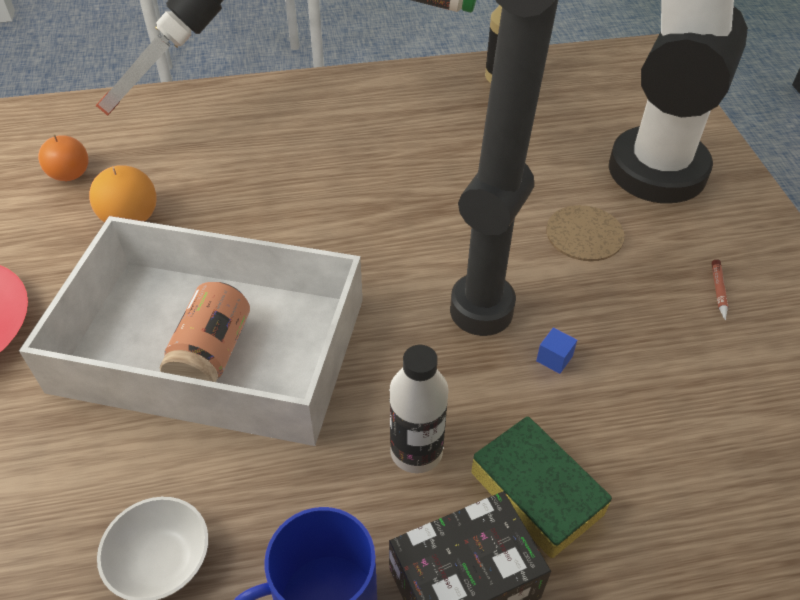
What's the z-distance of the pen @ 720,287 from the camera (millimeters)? Approx. 926 mm.
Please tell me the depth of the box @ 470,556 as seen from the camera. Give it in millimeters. Approx. 657 mm.
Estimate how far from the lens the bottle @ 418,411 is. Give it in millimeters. Approx. 694 mm.
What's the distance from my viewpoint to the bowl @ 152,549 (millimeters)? Approx. 721 mm.
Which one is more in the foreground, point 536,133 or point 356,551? Point 356,551.
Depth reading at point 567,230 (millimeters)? Approx. 998 mm.
